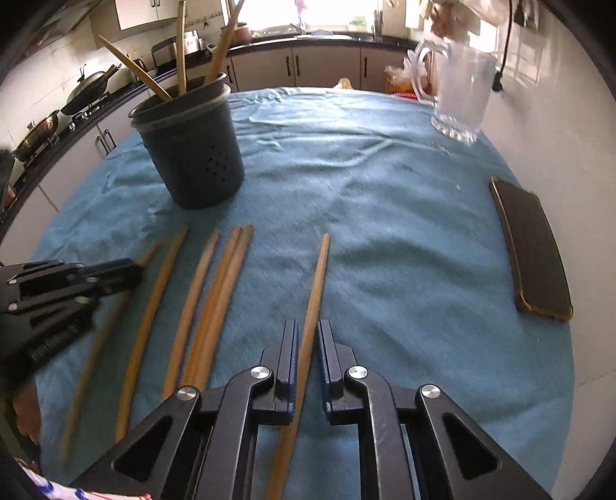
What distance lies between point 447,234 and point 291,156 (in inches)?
6.48

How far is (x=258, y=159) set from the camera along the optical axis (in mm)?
224

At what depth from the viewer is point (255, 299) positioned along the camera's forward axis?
14.2 centimetres

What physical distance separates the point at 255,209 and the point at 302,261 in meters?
0.065

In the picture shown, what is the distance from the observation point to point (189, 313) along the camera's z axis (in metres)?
0.135

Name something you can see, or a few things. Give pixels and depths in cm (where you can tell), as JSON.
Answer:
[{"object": "glass mug", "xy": [458, 92]}, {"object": "dark phone", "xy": [535, 254]}, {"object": "blue cloth", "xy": [366, 192], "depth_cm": 18.6}, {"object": "dark utensil holder", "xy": [193, 154], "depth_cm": 14.6}]

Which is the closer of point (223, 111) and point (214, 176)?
point (223, 111)

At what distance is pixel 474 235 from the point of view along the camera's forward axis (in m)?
0.158

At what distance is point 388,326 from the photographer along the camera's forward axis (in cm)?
12.7

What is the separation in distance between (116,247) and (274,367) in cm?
20.0

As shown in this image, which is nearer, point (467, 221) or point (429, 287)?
point (429, 287)

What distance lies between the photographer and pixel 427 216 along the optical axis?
0.558 feet

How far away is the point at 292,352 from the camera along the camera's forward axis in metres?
0.095

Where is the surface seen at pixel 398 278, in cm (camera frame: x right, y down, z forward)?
(6.1, 0.8, 14.3)

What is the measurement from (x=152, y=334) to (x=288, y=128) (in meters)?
0.267

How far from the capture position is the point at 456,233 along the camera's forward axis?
0.160m

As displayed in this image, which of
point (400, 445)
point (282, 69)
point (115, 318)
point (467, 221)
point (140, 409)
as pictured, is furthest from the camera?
point (282, 69)

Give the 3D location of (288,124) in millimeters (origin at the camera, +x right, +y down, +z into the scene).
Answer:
(-19, -184, 267)
